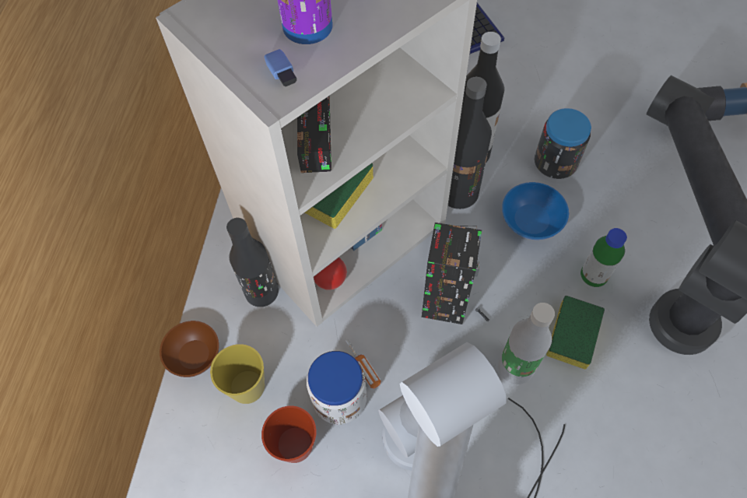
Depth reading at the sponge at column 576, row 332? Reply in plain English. It's about 1.151 m away.
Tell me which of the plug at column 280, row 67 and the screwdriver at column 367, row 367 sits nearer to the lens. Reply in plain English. That would be the plug.
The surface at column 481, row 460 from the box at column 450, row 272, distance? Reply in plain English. roughly 0.305 m
